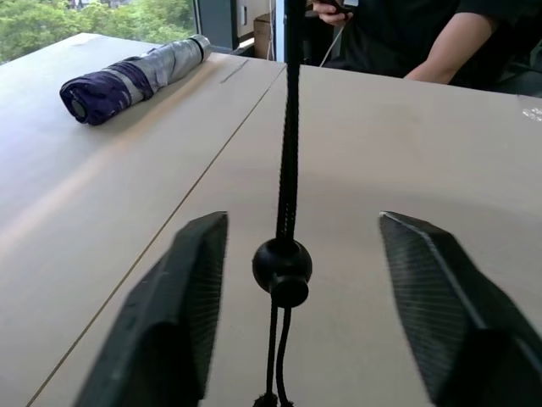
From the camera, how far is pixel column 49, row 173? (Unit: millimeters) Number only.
315

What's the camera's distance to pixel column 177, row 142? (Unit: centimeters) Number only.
36.1

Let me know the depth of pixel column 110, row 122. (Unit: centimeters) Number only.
38.3

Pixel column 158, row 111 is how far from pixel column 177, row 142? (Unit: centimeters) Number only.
7.7

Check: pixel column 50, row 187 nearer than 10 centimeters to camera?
no

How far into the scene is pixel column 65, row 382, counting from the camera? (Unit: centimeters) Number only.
18.5

